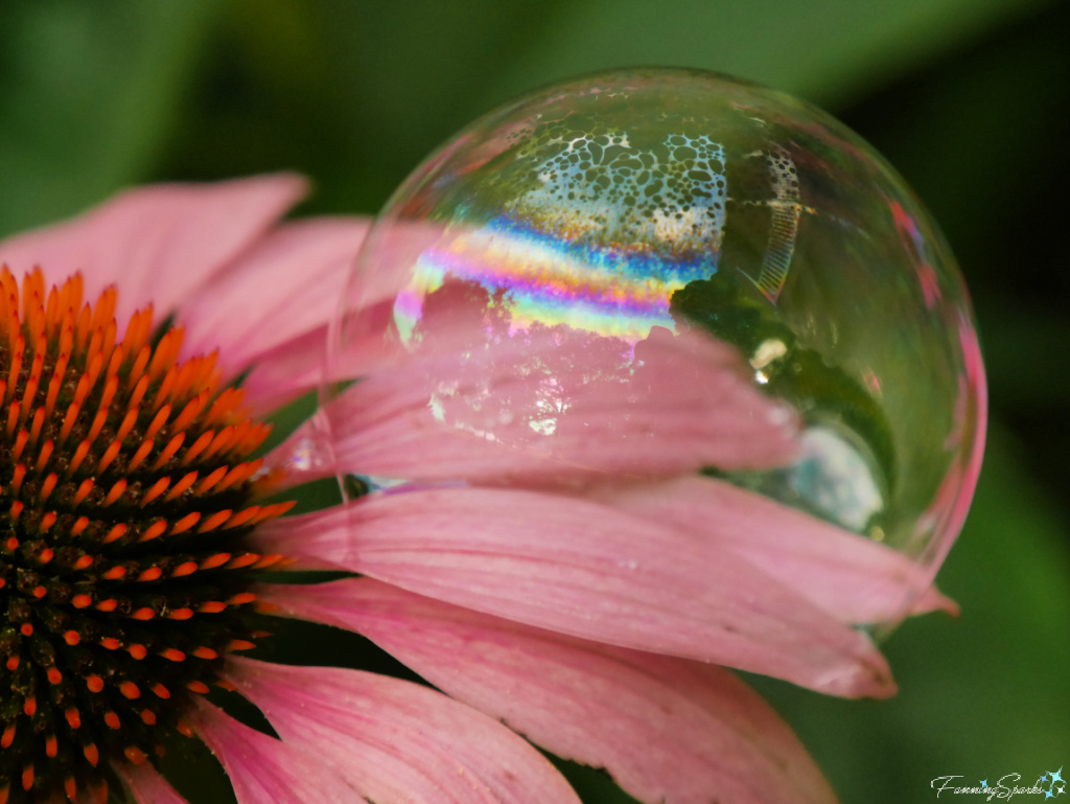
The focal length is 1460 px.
(1) How far away does the iridescent bubble film sit from the point where this was shot? Report lengths in m. A rough figure will do. Tell me briefly.
Solution: The iridescent bubble film sits about 0.09 m away.
(2) For this image, is the pink petal at pixel (586, 578) less than 0.04 m away from the camera? Return a boolean.
Solution: False
(3) Report the depth value at the spot at pixel (694, 474). Report lengths in m. A rough figure will do. Tell me briefly.
Solution: 0.09 m or so.
